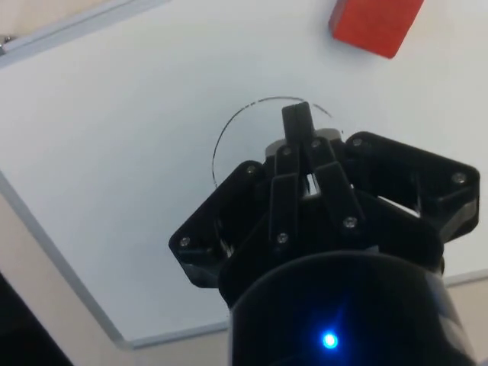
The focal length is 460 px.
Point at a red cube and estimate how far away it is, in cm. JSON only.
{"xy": [375, 26], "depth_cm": 32.4}
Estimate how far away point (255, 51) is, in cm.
39.1
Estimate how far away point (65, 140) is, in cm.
46.0
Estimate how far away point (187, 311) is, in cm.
58.2
